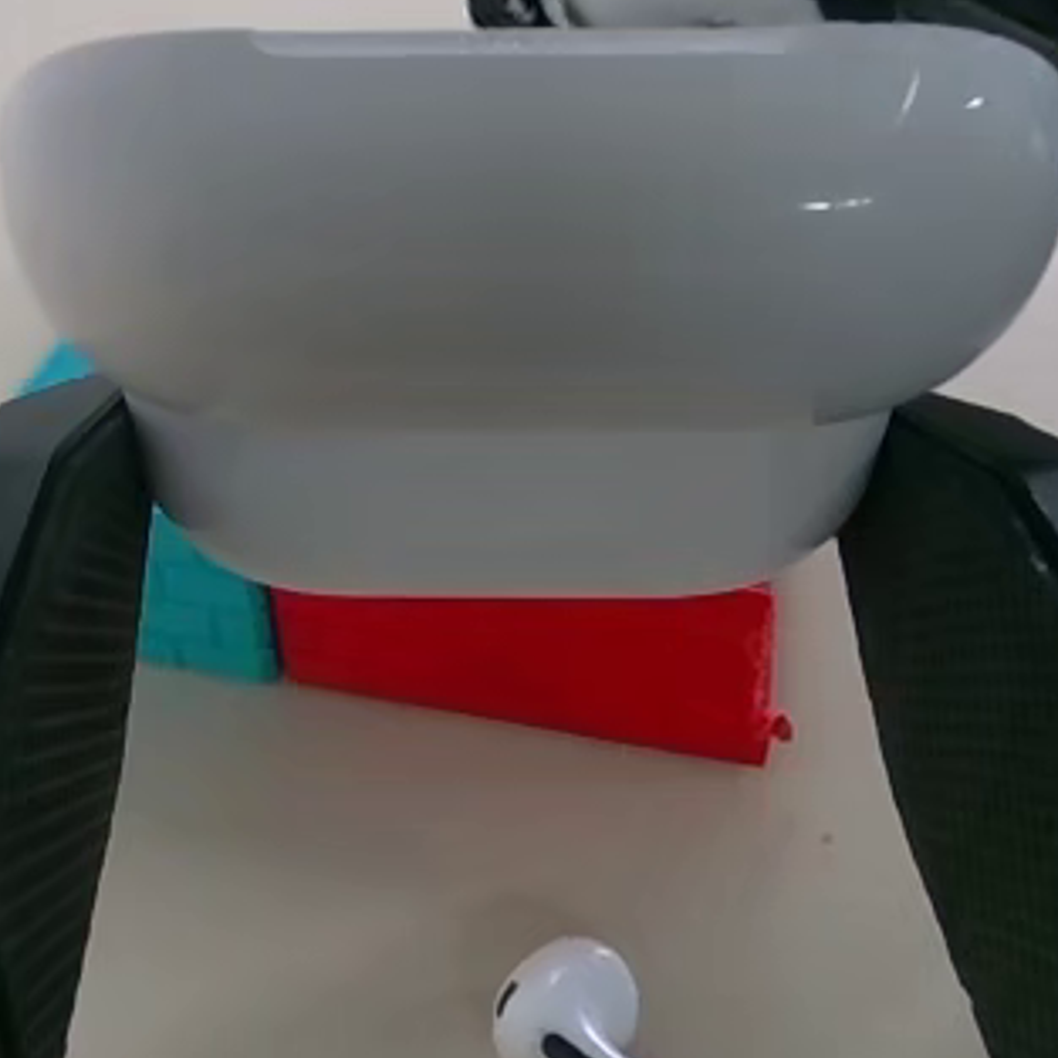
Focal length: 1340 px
- Estimate depth: the white case at 532,309. I need it in millimetres. Leave out the unit.
= 71
- how long the white case at 532,309 in real life
I need it in millimetres. Leave out the unit.
= 53
